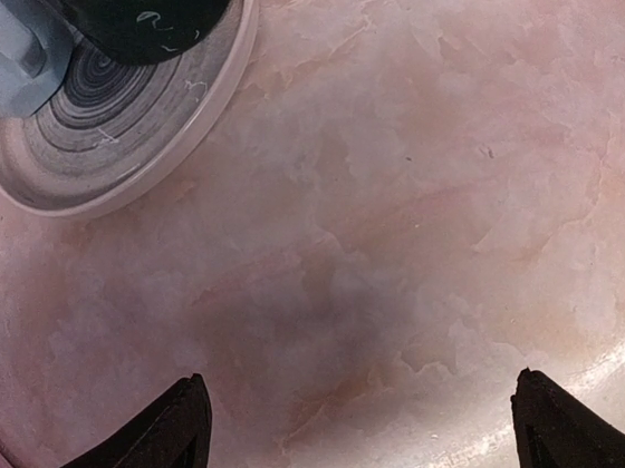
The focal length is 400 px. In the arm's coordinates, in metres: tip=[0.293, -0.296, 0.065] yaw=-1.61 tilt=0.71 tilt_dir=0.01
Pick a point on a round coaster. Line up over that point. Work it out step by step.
Round coaster: at (114, 115)
Going straight down, the gripper lands at: (365, 366)
Error right in the picture: about -0.125 m
Error up in the picture: about 0.116 m
Picture right, in the arm's axes = (cos(yaw), sin(yaw)) = (cos(-1.61), sin(-1.61)) = (-0.039, -0.999)
Picture up, in the arm's axes = (-sin(yaw), cos(yaw)) = (0.999, -0.039)
Move = error right * picture right + error up * picture up = -0.125 * (-0.039, -0.999) + 0.116 * (0.999, -0.039) = (0.121, 0.120) m
Target = tip + move = (0.293, -0.296) + (0.121, 0.120) = (0.414, -0.176) m
Length of the move = sqrt(0.121^2 + 0.120^2) = 0.170 m
Already lined up (within 0.02 m)? 0.170 >= 0.02, so no
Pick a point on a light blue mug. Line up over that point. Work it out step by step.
Light blue mug: at (35, 42)
Going straight down, the gripper lands at: (365, 366)
Error right in the picture: about -0.141 m
Error up in the picture: about 0.131 m
Picture right, in the arm's axes = (cos(yaw), sin(yaw)) = (cos(-1.61), sin(-1.61)) = (-0.039, -0.999)
Picture up, in the arm's axes = (-sin(yaw), cos(yaw)) = (0.999, -0.039)
Move = error right * picture right + error up * picture up = -0.141 * (-0.039, -0.999) + 0.131 * (0.999, -0.039) = (0.136, 0.136) m
Target = tip + move = (0.293, -0.296) + (0.136, 0.136) = (0.429, -0.160) m
Length of the move = sqrt(0.136^2 + 0.136^2) = 0.192 m
Already lined up (within 0.02 m)? 0.192 >= 0.02, so no
